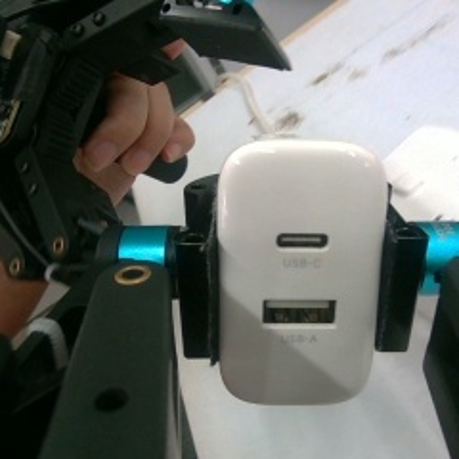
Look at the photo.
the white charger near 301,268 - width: 34 millimeters
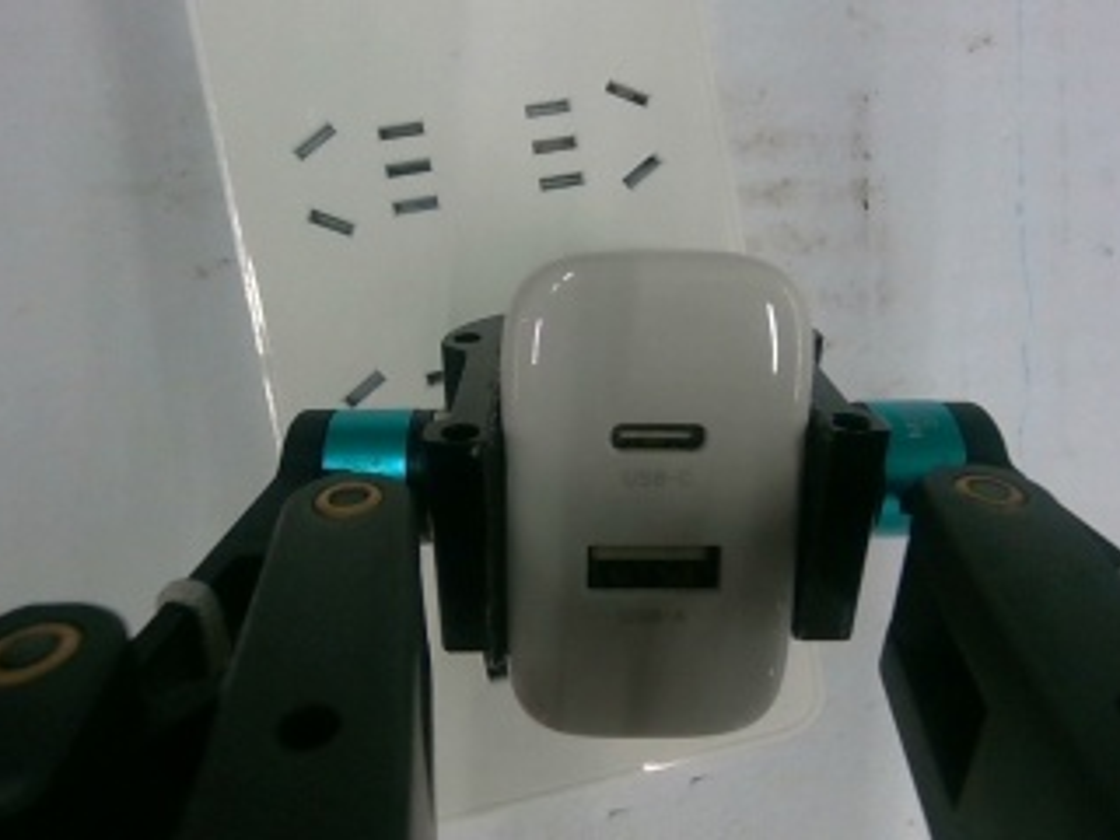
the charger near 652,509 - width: 34 millimeters
